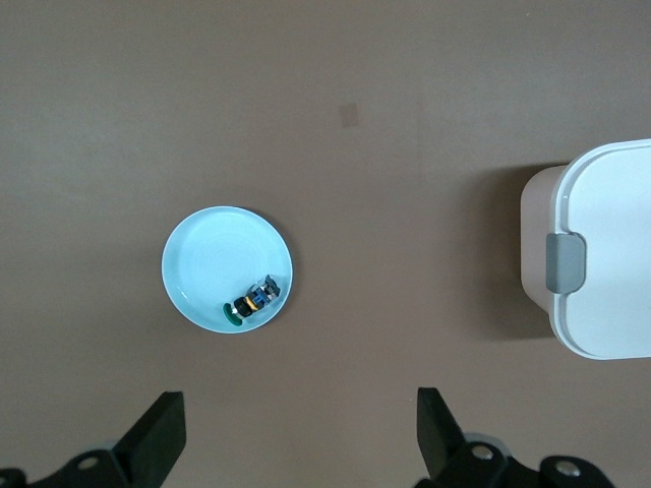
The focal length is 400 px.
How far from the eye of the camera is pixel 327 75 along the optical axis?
0.528 meters

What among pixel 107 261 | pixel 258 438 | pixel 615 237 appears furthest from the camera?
pixel 258 438

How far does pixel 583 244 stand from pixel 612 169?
8.0 centimetres

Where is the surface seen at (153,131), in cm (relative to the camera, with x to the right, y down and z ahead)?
(-24.3, -16.2, 54.2)

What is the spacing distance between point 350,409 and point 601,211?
434 mm

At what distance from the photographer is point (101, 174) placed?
553mm

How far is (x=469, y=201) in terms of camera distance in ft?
1.823

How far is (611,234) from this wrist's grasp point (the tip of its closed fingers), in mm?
396

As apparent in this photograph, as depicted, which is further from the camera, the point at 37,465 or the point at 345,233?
the point at 37,465

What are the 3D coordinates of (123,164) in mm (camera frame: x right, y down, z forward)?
(-288, -118, 550)

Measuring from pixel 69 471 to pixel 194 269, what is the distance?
0.487 meters

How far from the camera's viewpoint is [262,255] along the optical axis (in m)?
0.568

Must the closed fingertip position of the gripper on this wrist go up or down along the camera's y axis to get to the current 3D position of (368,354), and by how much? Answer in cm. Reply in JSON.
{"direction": "down", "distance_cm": 9.8}

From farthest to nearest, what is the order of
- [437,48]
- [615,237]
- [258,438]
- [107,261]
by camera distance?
[258,438] → [107,261] → [437,48] → [615,237]

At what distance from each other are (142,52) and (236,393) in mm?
508

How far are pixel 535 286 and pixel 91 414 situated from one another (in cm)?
68.8

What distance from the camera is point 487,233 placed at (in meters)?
0.563

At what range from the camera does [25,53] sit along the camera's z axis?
52.6 centimetres

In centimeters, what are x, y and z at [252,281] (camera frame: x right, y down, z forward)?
(-11.1, 4.8, 57.6)

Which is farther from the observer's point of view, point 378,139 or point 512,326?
point 512,326

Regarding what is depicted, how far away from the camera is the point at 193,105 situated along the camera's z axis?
53.6 cm

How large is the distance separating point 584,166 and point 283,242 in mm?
364

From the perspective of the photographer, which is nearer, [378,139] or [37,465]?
[378,139]

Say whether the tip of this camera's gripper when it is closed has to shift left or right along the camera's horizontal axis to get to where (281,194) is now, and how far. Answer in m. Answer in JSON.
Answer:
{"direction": "left", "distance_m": 0.056}

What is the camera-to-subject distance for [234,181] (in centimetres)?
55.3

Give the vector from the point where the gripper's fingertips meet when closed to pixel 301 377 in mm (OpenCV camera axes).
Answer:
(-31, 136, 440)

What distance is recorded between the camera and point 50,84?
0.533 metres
